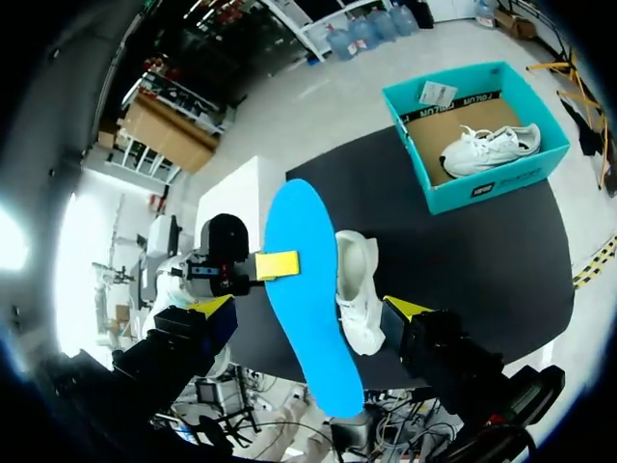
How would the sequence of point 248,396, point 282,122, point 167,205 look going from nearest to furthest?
point 248,396 < point 282,122 < point 167,205

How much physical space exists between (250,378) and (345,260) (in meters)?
1.807

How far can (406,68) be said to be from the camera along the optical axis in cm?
134.9

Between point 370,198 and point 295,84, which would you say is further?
point 295,84

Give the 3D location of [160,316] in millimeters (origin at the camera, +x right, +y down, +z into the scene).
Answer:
(-61, 36, 61)

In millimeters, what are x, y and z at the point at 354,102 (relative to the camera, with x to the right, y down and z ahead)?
(406, -1149, 1602)

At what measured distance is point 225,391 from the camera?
1319mm

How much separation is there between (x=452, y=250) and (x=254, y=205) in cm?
51.0

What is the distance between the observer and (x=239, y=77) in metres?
3.373

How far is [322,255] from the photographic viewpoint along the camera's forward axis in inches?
6.95

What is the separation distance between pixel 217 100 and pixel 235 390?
4.172m

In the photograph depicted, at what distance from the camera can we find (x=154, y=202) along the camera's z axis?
3.739 m

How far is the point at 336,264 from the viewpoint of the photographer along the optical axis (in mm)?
170

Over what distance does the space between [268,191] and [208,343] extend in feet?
1.809

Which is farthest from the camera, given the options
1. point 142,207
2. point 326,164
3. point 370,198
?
point 142,207

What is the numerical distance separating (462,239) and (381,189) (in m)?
0.245

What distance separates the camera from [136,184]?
10.949ft

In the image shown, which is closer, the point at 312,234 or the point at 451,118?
the point at 312,234

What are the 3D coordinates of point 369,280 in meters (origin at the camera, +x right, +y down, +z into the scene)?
(0.121, 0.107, 0.395)

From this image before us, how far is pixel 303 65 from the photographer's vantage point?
88.73 inches

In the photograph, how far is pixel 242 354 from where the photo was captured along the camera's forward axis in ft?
2.094

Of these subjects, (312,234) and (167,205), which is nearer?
(312,234)

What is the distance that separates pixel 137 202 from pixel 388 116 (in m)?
4.940
